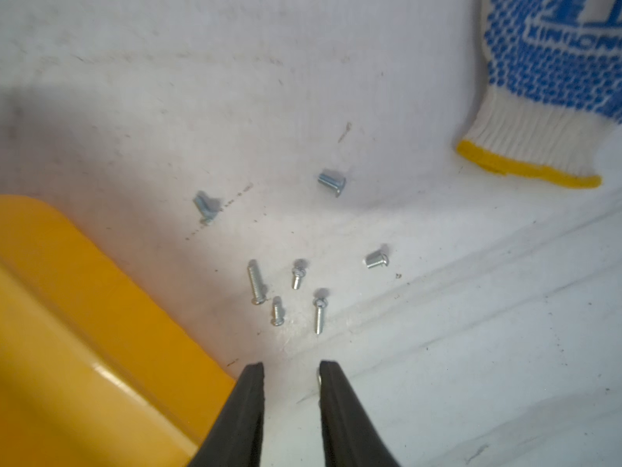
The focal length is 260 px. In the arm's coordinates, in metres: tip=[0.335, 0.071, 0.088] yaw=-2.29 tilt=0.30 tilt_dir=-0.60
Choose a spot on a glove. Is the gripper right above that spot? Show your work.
Glove: pixel (577, 55)
Going straight down, the gripper lands at: (295, 290)
Error right in the picture ≈ 0.142 m
Error up in the picture ≈ 0.127 m
Picture right, in the arm's axes = (cos(yaw), sin(yaw)) = (cos(-2.29), sin(-2.29)) = (-0.659, -0.752)
Picture up, in the arm's axes = (-sin(yaw), cos(yaw)) = (0.752, -0.659)
Move = error right · picture right + error up · picture up = 0.142 · (-0.659, -0.752) + 0.127 · (0.752, -0.659) = (0.002, -0.190) m
Target = tip + move = (0.335, 0.071) + (0.002, -0.190) = (0.337, -0.119) m
Length of the move = √(0.002² + (-0.190)²) = 0.190 m
Lined up (within 0.02 m)? 0.190 ≥ 0.02, so no
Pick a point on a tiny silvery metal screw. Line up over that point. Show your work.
Tiny silvery metal screw: pixel (259, 294)
Going straight down, the gripper lands at: (295, 290)
Error right in the picture ≈ -0.024 m
Error up in the picture ≈ -0.001 m
Picture right, in the arm's axes = (cos(yaw), sin(yaw)) = (cos(-2.29), sin(-2.29)) = (-0.659, -0.752)
Picture up, in the arm's axes = (-sin(yaw), cos(yaw)) = (0.752, -0.659)
Move = error right · picture right + error up · picture up = -0.024 · (-0.659, -0.752) + (-0.001) · (0.752, -0.659) = (0.015, 0.019) m
Target = tip + move = (0.335, 0.071) + (0.015, 0.019) = (0.350, 0.090) m
Length of the move = √(0.015² + 0.019²) = 0.024 m
Lined up before the move (within 0.02 m)? 0.024 ≥ 0.02, so no
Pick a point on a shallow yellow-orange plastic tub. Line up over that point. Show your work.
Shallow yellow-orange plastic tub: pixel (64, 375)
Going straight down, the gripper lands at: (295, 290)
Error right in the picture ≈ -0.165 m
Error up in the picture ≈ -0.062 m
Picture right, in the arm's axes = (cos(yaw), sin(yaw)) = (cos(-2.29), sin(-2.29)) = (-0.659, -0.752)
Picture up, in the arm's axes = (-sin(yaw), cos(yaw)) = (0.752, -0.659)
Move = error right · picture right + error up · picture up = -0.165 · (-0.659, -0.752) + (-0.062) · (0.752, -0.659) = (0.062, 0.165) m
Target = tip + move = (0.335, 0.071) + (0.062, 0.165) = (0.397, 0.236) m
Length of the move = √(0.062² + 0.165²) = 0.176 m
Lined up before the move (within 0.02 m)? 0.176 ≥ 0.02, so no
